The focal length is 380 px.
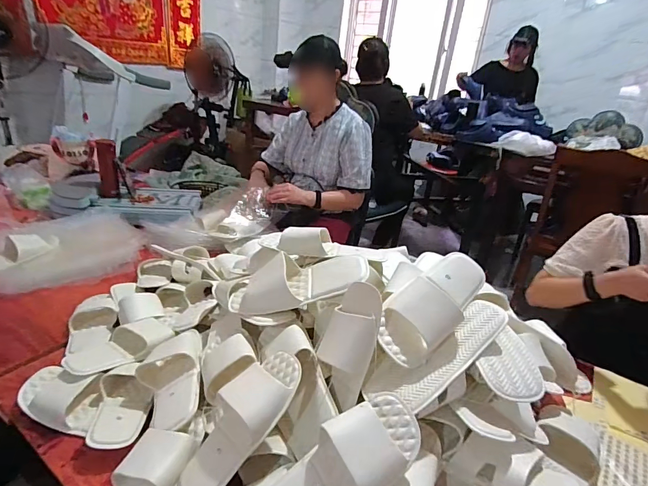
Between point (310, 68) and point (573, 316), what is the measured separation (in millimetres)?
1194

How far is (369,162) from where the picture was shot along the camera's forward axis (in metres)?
1.48

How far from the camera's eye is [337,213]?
5.000 feet

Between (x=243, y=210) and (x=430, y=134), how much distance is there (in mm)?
1346

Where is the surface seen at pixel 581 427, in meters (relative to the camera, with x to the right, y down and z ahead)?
(0.492, 0.353, 0.722)

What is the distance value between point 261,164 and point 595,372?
1.32 meters

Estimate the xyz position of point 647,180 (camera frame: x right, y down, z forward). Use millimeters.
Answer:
(1402, -271, 1640)

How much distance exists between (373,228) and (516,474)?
7.095 feet

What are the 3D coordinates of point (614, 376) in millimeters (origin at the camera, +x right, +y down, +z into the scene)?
(686, 316, 892)

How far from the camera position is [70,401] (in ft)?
2.16

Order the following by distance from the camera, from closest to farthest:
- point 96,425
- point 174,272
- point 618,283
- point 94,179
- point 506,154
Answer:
1. point 96,425
2. point 618,283
3. point 174,272
4. point 94,179
5. point 506,154

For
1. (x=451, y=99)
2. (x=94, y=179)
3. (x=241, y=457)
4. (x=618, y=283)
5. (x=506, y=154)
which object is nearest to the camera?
(x=241, y=457)

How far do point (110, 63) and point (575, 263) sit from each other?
8.650 feet

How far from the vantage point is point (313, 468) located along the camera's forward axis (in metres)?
0.50

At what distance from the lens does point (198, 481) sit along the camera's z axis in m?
0.51

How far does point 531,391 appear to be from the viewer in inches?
21.92

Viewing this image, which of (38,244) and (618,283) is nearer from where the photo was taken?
(618,283)

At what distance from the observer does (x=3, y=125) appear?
2219mm

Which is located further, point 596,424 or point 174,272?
point 174,272

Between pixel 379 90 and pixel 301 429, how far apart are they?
186.7cm

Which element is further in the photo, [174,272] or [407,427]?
[174,272]

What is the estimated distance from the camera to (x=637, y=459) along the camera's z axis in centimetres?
70.5

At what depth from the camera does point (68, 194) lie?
140.3 centimetres
